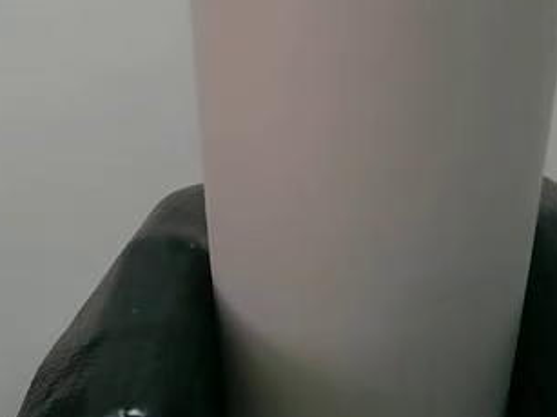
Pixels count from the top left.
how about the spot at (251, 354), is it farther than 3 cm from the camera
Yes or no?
yes

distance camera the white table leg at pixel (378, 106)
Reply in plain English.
Close to 5.5 cm.

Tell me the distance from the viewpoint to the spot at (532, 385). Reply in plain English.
It's 7.2 cm away.

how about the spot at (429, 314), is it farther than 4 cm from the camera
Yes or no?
yes

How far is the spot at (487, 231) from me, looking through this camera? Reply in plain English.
It's 6.1 cm away.

